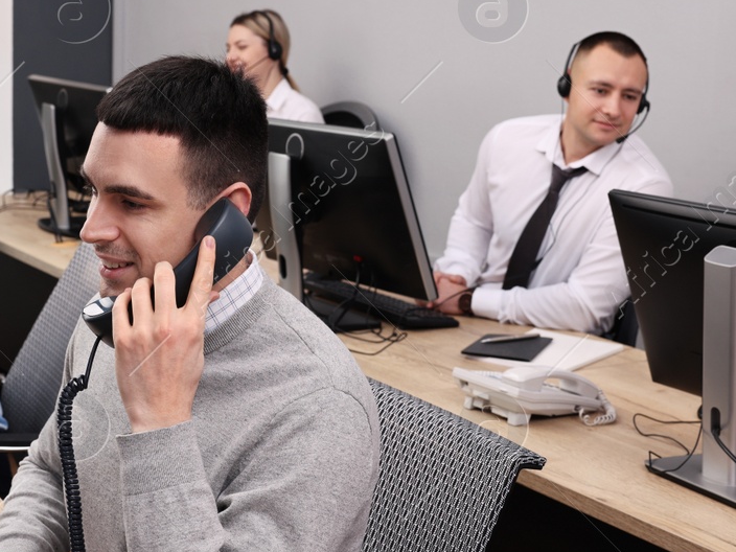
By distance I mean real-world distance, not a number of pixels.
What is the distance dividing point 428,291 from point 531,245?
595 millimetres

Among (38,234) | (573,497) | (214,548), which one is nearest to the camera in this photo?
(214,548)

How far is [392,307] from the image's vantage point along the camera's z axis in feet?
10.2

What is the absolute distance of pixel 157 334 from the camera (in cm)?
122

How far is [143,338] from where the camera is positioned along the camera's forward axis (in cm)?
122

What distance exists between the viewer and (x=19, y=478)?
1710 mm

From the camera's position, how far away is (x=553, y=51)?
13.5ft

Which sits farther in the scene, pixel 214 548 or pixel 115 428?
pixel 115 428

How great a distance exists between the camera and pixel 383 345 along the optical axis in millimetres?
2919

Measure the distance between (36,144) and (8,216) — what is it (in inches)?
44.8

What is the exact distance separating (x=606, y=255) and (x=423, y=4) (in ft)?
5.34

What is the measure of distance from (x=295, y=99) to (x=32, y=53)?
1499 mm

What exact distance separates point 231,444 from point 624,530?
96 centimetres

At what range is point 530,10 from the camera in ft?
13.7

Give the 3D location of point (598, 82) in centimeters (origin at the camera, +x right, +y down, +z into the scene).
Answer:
(58, -49, 329)

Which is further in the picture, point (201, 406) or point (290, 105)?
point (290, 105)

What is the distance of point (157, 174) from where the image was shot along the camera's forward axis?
4.48 feet

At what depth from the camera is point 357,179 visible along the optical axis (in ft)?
9.07

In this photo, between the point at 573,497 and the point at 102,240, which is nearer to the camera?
the point at 102,240

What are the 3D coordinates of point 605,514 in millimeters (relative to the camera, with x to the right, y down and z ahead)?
(369, 372, 2065)

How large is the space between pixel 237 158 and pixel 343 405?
303 millimetres

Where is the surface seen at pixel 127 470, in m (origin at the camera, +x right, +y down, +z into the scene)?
(-0.23, 0.18, 1.22)

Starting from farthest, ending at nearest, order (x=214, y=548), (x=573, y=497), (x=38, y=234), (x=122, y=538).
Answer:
(x=38, y=234), (x=573, y=497), (x=122, y=538), (x=214, y=548)
